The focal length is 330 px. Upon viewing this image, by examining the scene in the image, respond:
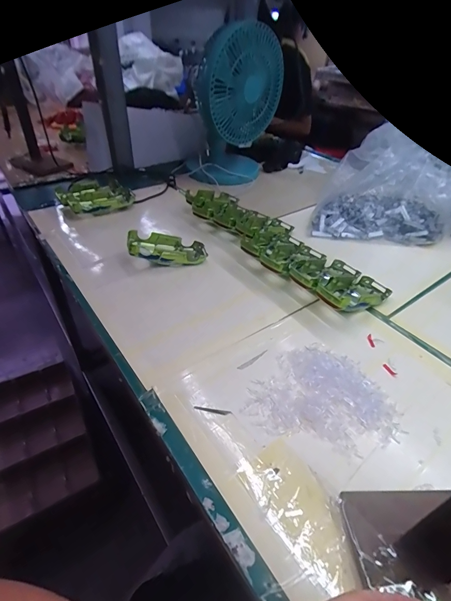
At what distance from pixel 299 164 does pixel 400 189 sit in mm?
409

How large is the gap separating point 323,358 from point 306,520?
17.6 centimetres

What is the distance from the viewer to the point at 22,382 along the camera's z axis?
3.392 feet

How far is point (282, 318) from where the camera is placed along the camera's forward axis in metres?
0.468

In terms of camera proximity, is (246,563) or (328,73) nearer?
(246,563)

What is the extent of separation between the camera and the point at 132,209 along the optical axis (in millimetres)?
698

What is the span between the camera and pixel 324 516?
0.923 ft

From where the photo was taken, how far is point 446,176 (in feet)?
1.940

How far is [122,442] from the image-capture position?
3.267 ft

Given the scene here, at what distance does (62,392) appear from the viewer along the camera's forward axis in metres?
1.016

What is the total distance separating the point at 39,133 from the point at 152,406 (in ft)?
3.130

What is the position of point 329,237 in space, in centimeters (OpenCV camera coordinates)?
(20.5, -12.5, 65.4)

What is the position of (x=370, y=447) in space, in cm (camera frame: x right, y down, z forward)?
(14.5, 14.6, 33.1)

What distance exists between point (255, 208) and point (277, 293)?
30.0cm

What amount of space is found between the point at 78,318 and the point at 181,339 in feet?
2.623

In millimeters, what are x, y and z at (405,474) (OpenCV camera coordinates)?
(170, 165, 314)

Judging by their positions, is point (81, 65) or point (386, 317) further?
point (81, 65)

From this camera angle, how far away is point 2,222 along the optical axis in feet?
6.186

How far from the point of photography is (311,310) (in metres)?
0.484

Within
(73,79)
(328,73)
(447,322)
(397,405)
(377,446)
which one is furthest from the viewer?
(328,73)

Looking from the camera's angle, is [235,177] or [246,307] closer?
[246,307]

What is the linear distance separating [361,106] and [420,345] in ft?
6.789

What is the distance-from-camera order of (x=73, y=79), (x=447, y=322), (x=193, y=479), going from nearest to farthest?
1. (x=193, y=479)
2. (x=447, y=322)
3. (x=73, y=79)
